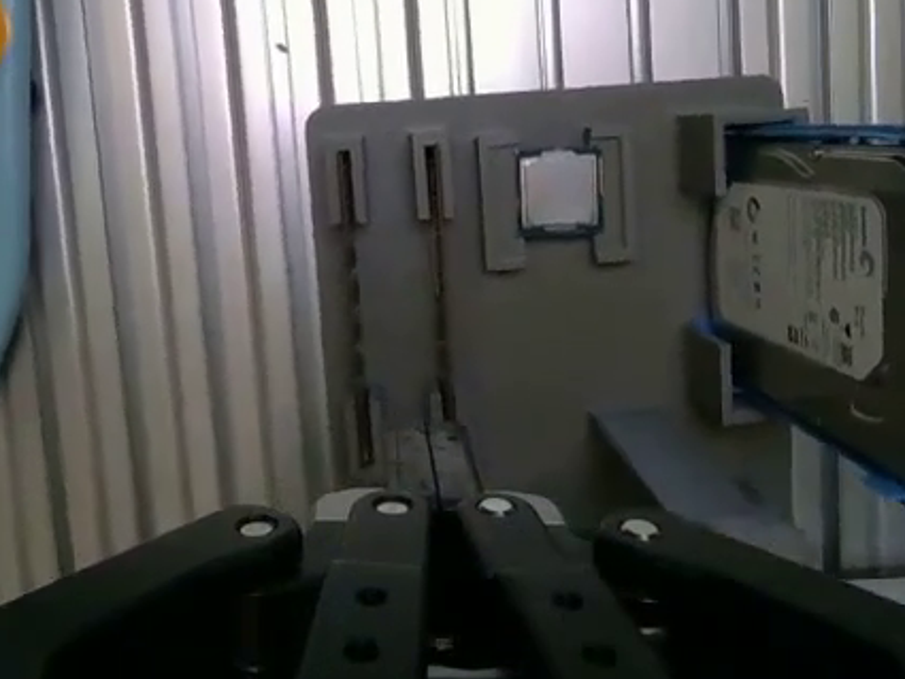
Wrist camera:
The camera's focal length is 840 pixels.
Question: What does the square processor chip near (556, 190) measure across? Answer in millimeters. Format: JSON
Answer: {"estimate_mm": 33}

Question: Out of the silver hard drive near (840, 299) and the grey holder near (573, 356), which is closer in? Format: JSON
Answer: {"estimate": "silver hard drive"}

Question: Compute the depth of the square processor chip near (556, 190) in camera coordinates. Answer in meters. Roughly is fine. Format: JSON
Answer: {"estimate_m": 0.35}

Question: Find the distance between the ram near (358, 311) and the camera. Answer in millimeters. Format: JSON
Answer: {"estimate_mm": 371}

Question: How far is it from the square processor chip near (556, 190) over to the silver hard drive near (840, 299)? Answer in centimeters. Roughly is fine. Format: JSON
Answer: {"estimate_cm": 12}

